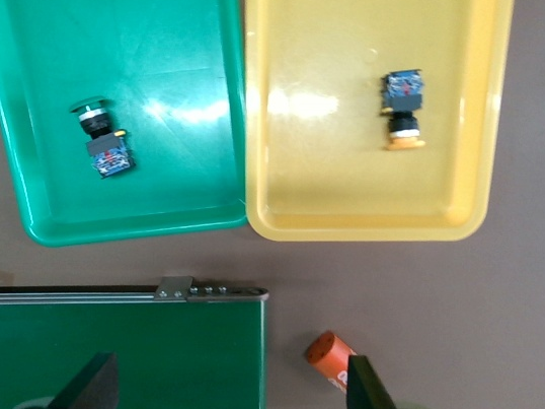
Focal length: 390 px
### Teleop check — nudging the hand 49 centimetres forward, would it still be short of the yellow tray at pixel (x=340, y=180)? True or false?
false

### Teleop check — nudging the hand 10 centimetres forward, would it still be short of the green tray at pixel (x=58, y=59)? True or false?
true

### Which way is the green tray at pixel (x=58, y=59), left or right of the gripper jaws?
left

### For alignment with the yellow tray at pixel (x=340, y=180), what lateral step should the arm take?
10 centimetres right

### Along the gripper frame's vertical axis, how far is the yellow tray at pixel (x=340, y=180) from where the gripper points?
7 centimetres up

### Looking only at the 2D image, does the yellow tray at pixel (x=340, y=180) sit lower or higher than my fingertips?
higher

